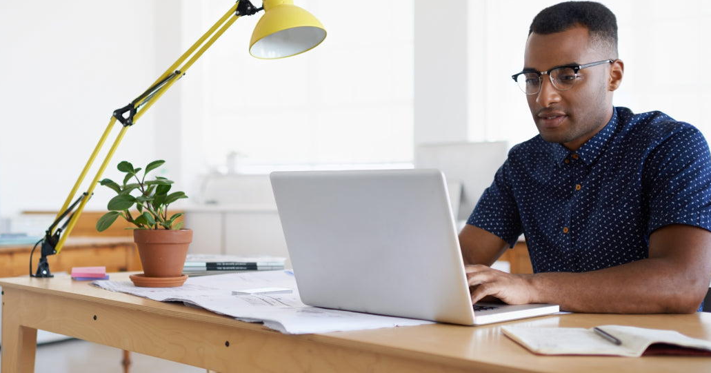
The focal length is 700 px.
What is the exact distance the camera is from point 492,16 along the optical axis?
15.9 ft

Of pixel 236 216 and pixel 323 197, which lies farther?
pixel 236 216

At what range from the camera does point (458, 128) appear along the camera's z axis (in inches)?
186

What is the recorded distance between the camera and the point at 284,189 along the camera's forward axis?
1.03 meters

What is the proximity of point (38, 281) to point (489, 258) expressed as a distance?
39.0 inches

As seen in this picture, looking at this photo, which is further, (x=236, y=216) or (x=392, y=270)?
(x=236, y=216)

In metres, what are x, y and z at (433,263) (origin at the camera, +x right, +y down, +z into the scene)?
(0.10, 0.10, 0.90)

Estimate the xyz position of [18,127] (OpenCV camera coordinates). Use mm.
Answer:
(-2232, -392, 4588)

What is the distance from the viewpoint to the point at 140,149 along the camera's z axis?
18.4 ft

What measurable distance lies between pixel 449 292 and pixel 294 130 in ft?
15.8

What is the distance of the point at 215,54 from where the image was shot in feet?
19.7

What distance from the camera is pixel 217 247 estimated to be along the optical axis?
15.7ft

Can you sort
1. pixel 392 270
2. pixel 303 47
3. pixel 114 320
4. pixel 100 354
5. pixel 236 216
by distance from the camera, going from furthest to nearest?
1. pixel 236 216
2. pixel 100 354
3. pixel 303 47
4. pixel 114 320
5. pixel 392 270

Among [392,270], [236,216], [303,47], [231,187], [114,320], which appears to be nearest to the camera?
[392,270]

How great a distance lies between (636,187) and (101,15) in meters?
4.76

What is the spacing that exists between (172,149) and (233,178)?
58cm

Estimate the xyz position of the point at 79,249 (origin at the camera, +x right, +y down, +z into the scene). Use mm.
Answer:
(-1013, 233, 2560)

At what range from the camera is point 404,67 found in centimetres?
519

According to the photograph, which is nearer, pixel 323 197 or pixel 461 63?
pixel 323 197

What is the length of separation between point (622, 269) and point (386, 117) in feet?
13.7

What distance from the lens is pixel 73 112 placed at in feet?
16.3

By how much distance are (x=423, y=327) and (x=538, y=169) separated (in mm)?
694

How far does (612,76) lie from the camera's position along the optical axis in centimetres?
140
